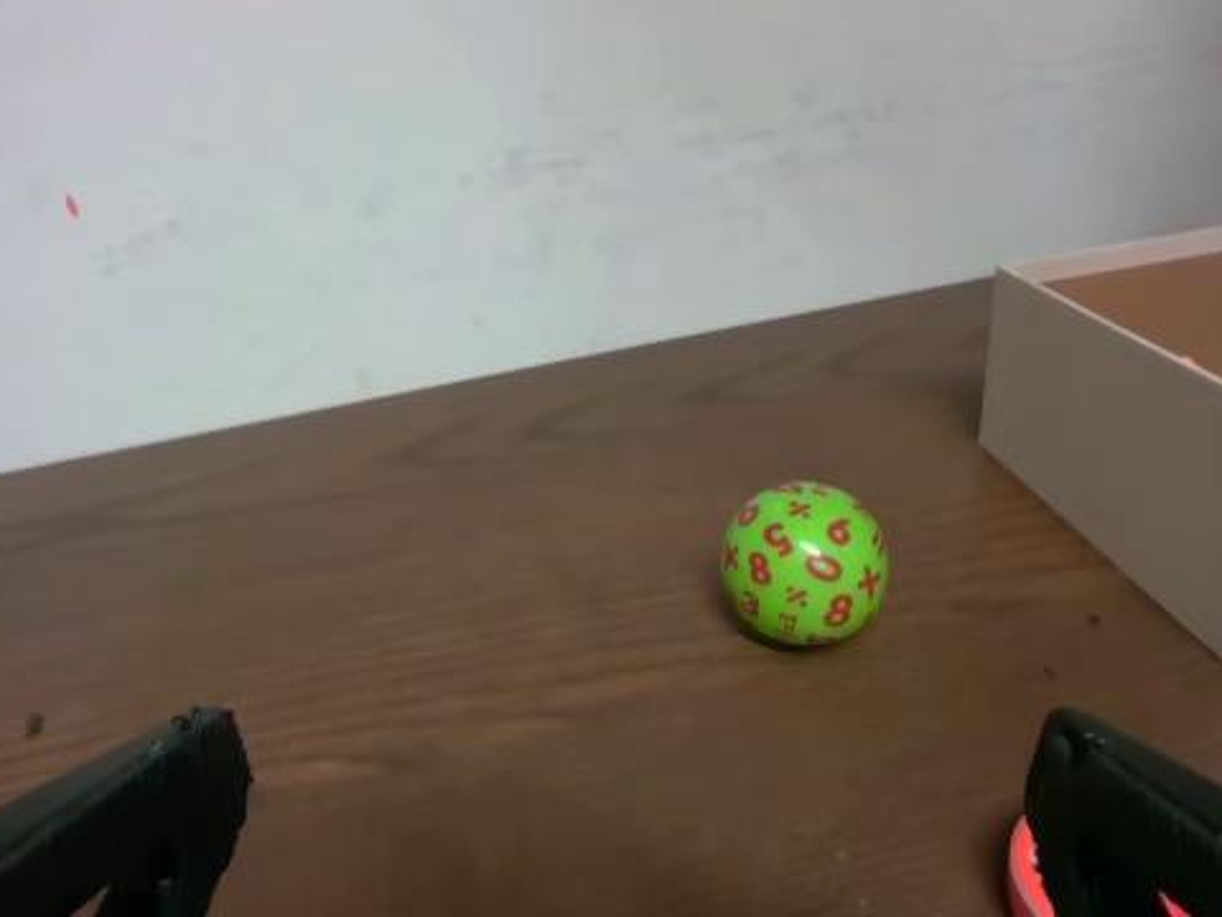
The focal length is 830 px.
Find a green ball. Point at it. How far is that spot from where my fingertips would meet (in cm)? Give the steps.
Where the fingertips would meet: pixel (613, 753), depth ≈ 9.5 cm
Green ball: pixel (805, 548), depth ≈ 30.9 cm
Ahead = object depth − fingertip depth = 30.9 − 9.5 = 21.4 cm
Right of the fingertips ≈ 6.9 cm
Down from the fingertips ≈ -0.1 cm
Total distance = √(ahead² + right² + down²) = √(21.4² + 6.9² + (-0.1)²) = 22.5 cm
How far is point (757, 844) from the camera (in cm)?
27.0
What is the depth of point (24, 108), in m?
0.477
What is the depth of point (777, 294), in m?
0.629
